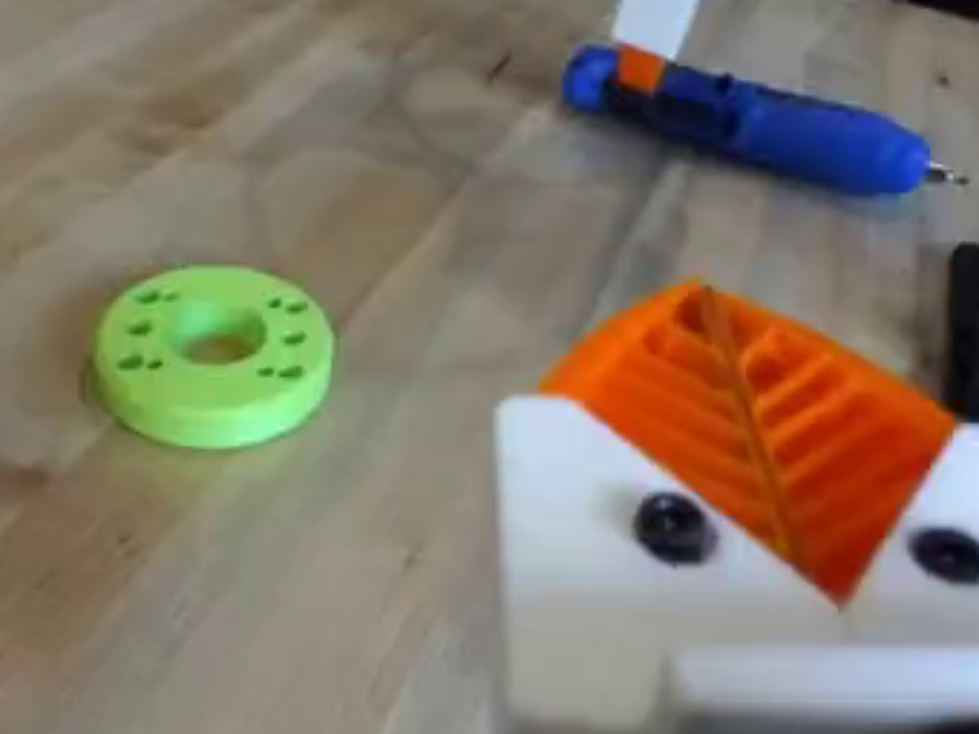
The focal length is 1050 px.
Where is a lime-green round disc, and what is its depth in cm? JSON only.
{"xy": [211, 341], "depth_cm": 41.7}
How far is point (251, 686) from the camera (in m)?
0.31
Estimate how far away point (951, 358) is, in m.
0.49
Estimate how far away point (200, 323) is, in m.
0.42
